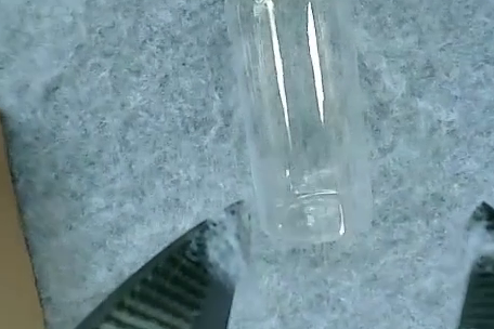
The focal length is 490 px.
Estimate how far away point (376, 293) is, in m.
0.208
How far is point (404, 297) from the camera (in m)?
0.207
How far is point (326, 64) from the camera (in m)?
0.183
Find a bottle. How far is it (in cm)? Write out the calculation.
Position in the image: (287, 14)
Edges: (236, 72), (356, 53)
Span in the image = sqrt((356 - 236)**2 + (72 - 53)**2) = 121 px
True span ~ 4.6 cm
Depth = focal length * true span / span in the image = 490 * 4.6 / 121 = 18.6 cm
